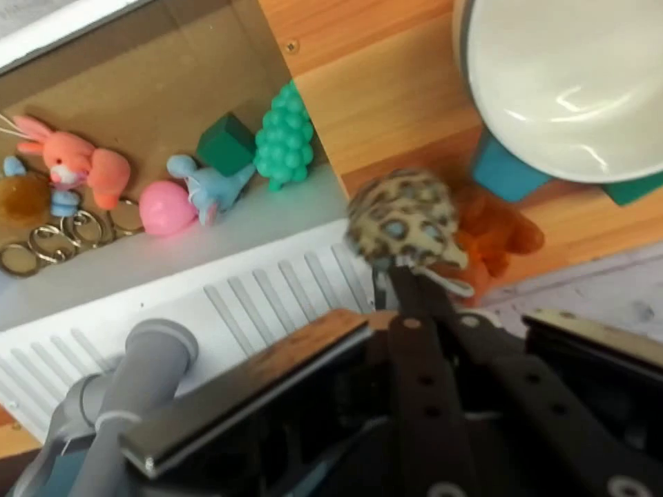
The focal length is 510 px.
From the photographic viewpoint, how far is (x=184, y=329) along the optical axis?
35.7 centimetres

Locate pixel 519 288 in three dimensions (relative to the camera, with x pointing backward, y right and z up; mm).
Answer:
(-310, 115, -25)

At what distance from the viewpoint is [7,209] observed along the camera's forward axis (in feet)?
1.24

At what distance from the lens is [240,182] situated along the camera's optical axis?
38.2 centimetres

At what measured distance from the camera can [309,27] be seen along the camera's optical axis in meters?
0.24

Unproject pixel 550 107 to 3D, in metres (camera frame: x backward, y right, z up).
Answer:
(-0.242, 0.105, 0.068)

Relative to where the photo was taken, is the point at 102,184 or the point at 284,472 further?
the point at 102,184

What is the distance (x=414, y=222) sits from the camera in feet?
0.57

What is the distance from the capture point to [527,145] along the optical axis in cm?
21.0

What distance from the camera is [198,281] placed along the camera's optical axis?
33.6cm

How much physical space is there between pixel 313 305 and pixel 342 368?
22.2 cm

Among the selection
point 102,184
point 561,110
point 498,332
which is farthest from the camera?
point 102,184

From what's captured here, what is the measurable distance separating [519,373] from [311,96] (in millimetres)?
198

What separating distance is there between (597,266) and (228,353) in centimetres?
25.2

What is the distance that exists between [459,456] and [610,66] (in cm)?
22.1

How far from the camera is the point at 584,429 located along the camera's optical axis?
0.267 ft

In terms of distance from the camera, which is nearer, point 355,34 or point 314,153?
point 355,34

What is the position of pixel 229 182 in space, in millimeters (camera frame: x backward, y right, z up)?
(-377, -76, 49)

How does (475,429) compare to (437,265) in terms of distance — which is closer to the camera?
(475,429)

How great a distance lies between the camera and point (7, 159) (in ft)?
1.24

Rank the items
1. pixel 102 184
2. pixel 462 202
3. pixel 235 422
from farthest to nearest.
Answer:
1. pixel 102 184
2. pixel 462 202
3. pixel 235 422

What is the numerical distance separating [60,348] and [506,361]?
363 millimetres

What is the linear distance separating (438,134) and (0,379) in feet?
1.23
